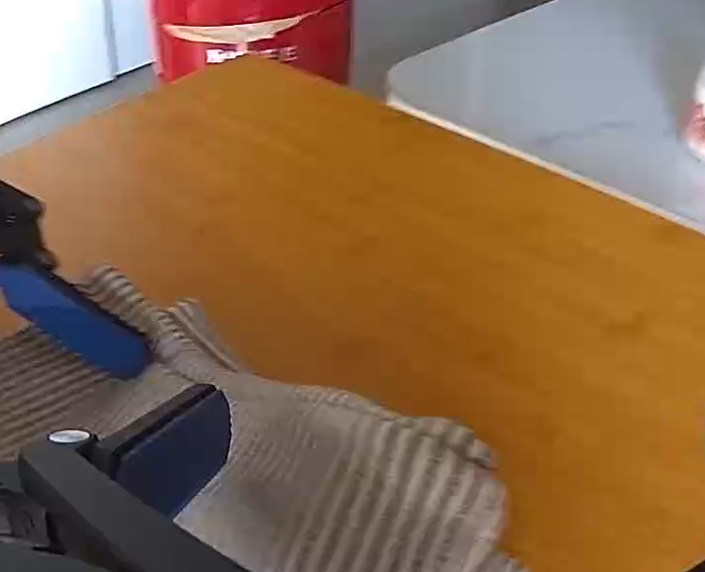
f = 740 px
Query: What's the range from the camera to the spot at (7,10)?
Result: Looks like 148.5 centimetres.
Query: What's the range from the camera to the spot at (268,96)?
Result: Looks like 53.6 centimetres.
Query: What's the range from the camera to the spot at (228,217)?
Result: Looks like 41.5 centimetres.
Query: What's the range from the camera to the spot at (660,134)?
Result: Looks like 74.8 centimetres.
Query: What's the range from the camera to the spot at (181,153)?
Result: Looks like 47.2 centimetres.
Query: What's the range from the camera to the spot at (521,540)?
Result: Looks like 25.8 centimetres.
